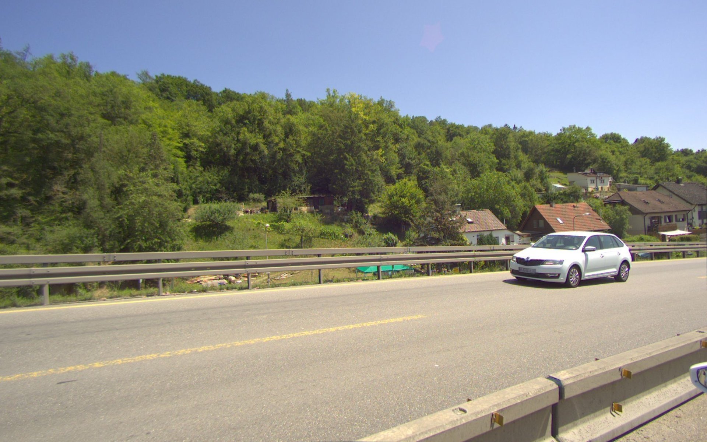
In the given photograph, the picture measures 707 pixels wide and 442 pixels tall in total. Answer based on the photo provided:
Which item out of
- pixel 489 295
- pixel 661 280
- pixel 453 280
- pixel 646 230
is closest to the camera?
pixel 489 295

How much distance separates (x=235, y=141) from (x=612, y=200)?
65.0 meters

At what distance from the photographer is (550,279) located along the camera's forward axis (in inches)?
407

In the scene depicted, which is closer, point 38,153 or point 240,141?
point 38,153

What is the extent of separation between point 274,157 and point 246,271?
6517 centimetres

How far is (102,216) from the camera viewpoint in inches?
1402

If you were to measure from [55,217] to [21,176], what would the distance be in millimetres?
5232

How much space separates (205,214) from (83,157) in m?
15.0

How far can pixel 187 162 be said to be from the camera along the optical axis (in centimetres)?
6591

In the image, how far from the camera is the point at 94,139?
43384 mm

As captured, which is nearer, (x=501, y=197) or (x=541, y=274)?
(x=541, y=274)

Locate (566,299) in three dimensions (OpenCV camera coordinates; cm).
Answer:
(439, 151, 754)

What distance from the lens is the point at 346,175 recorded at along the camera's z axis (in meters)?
60.7

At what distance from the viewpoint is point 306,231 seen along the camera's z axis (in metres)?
55.0

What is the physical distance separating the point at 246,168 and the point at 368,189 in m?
24.4

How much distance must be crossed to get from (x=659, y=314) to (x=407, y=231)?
49747 millimetres

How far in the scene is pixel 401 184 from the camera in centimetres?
6067

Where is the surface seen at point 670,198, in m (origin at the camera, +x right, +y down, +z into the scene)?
(57.62, -4.46, 66.43)

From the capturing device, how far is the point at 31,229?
116 ft

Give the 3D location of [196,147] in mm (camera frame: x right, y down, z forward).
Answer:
(-28890, -13166, 65559)

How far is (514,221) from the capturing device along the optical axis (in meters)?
68.1

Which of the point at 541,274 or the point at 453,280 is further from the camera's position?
the point at 541,274

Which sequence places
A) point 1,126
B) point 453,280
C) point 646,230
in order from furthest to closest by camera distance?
point 646,230, point 1,126, point 453,280
